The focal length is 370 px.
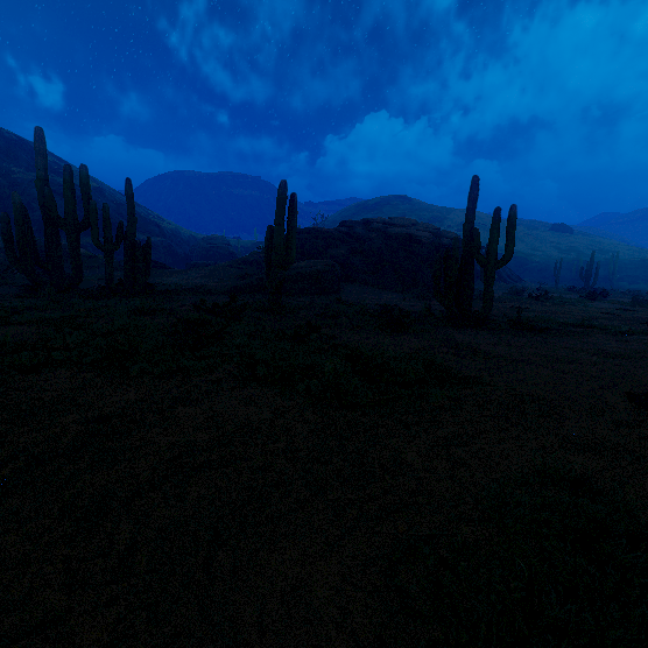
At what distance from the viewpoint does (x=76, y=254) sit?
13.5 meters

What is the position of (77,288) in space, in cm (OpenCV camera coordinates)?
(-960, -138, 1443)

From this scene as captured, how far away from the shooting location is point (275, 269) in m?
10.3

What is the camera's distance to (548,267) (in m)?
59.7

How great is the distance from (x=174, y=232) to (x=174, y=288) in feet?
142

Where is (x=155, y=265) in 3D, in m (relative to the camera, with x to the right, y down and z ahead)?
(-11.95, -4.16, 26.41)

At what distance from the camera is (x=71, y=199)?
1318 cm

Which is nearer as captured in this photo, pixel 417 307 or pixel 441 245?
pixel 417 307

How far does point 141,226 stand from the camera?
47.1m

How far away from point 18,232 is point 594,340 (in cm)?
1684

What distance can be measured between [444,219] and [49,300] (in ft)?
258

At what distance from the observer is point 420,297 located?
1790cm

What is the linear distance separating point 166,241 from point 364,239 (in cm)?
3114

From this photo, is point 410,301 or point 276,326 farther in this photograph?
point 410,301

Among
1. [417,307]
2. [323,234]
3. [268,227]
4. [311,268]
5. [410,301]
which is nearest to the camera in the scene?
[268,227]

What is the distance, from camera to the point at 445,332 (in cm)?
865

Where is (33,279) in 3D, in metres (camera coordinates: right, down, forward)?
(-10.17, -1.56, 12.94)

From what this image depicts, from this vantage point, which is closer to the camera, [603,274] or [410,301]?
[410,301]

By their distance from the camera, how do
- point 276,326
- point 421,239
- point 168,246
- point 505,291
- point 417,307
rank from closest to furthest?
point 276,326
point 417,307
point 421,239
point 505,291
point 168,246

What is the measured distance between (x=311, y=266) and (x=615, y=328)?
39.3 feet

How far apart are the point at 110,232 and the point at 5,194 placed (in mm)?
35162

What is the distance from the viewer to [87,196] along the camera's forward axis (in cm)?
1329

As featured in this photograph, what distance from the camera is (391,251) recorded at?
22166mm
